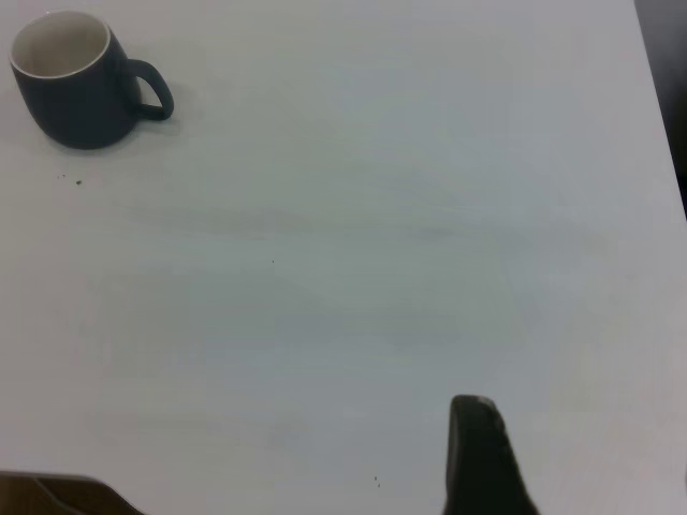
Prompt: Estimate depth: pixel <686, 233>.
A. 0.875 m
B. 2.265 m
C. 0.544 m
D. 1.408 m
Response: C

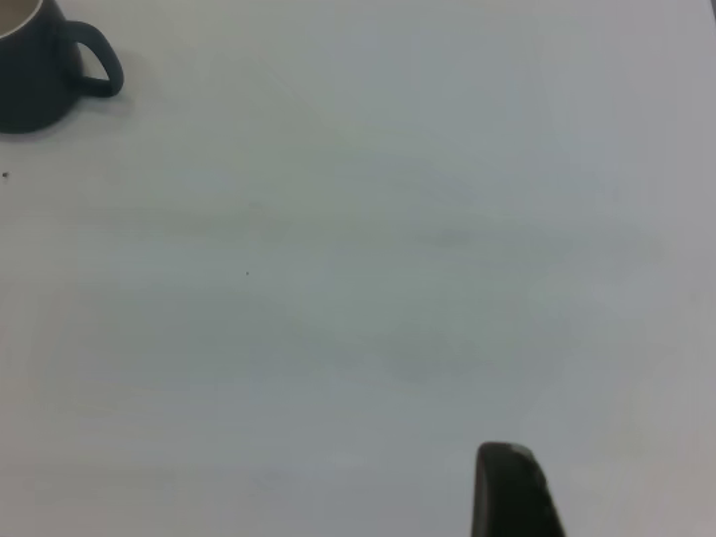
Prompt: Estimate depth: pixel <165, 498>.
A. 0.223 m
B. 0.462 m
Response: B

